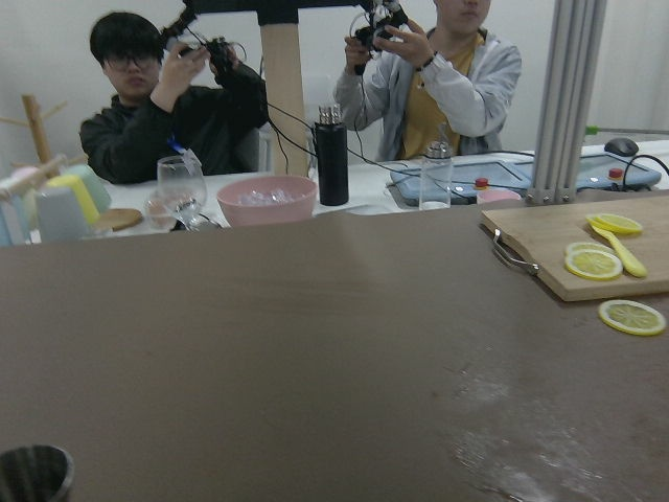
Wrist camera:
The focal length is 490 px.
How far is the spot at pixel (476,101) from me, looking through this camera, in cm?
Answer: 134.1
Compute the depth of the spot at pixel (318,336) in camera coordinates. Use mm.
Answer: 484
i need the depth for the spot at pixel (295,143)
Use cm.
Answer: 130.4
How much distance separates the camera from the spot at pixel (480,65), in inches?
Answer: 58.5
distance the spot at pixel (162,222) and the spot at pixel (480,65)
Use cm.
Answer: 105.7
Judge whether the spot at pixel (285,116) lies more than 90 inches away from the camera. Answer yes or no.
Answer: No
